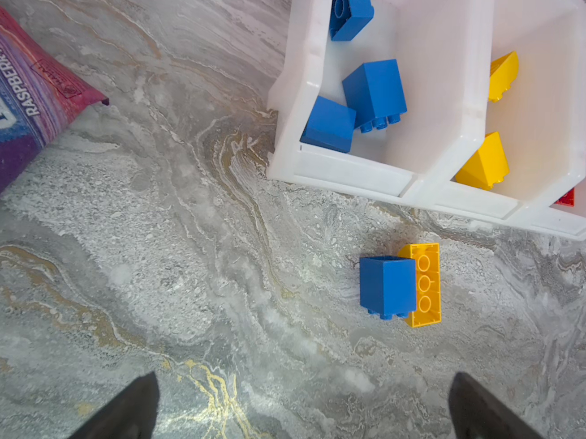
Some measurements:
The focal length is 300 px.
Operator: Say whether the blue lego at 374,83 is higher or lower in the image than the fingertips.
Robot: higher
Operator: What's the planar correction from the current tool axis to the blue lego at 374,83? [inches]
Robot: right: 2.1 in, up: 2.8 in
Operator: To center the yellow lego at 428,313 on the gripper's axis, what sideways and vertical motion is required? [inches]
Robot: right: 4.3 in, down: 3.9 in
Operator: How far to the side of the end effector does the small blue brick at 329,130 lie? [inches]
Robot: right: 0.8 in
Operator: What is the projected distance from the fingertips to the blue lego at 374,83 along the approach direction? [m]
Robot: about 0.178 m
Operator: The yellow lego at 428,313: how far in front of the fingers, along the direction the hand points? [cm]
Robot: about 13.7 cm
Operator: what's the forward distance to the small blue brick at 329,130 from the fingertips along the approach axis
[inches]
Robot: about 6.6 in
